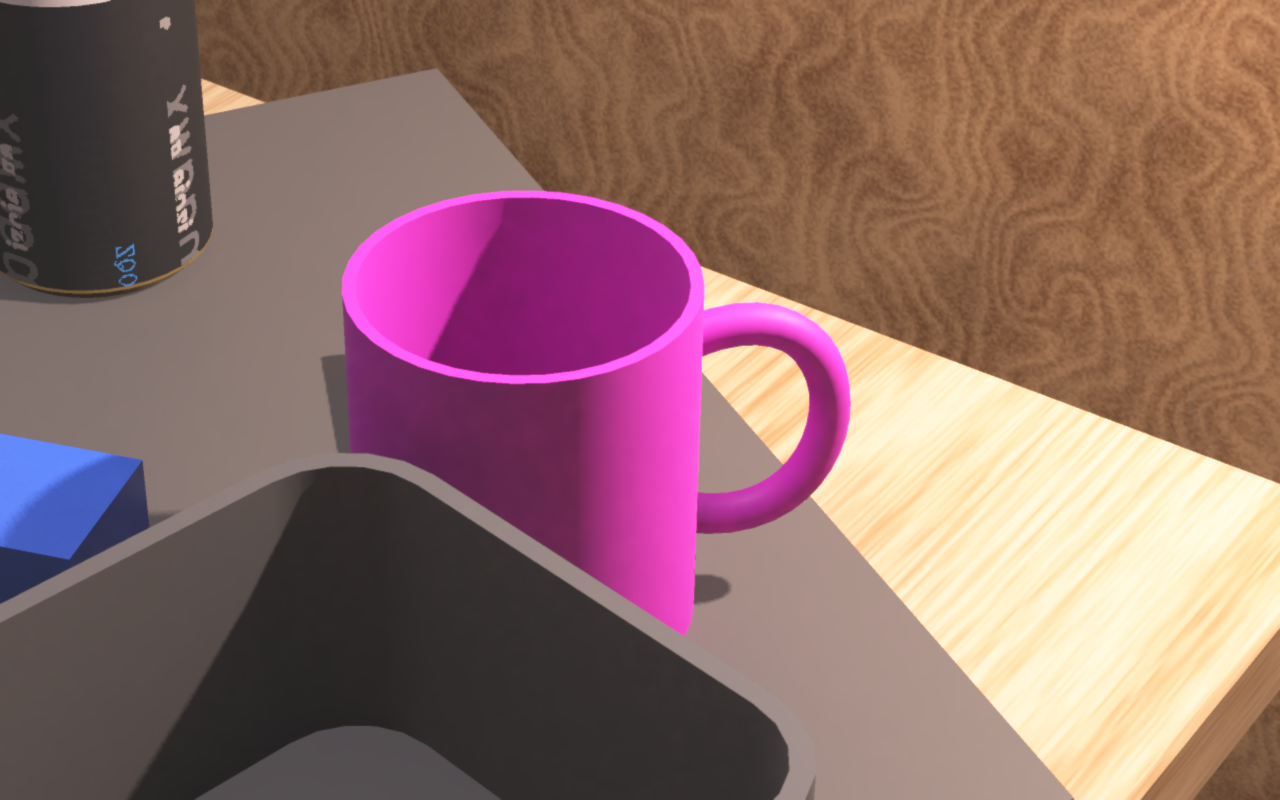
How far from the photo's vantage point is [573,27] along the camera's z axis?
3.712 feet

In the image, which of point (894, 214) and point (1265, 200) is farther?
point (894, 214)

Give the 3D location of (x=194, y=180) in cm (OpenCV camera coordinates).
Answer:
(-12.5, -6.2, 78.5)

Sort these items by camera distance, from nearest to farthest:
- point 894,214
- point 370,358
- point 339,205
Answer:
point 370,358, point 339,205, point 894,214

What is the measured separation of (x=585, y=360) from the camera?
2.231 feet

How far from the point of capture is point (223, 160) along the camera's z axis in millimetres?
851

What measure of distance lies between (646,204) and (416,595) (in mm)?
564

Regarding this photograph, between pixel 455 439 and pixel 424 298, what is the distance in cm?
6.8

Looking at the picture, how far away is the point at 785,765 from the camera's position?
525 millimetres

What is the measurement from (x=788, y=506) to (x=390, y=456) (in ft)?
0.341

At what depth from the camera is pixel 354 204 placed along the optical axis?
0.830 meters

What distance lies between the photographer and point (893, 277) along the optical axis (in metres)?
1.095

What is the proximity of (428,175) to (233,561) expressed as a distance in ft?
0.907

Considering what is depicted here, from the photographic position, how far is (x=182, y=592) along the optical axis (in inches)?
22.91

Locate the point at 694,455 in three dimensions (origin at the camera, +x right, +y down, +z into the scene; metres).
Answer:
(0.012, 0.013, 0.641)

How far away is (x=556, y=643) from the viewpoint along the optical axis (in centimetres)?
57.3

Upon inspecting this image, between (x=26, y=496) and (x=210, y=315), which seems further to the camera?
(x=210, y=315)
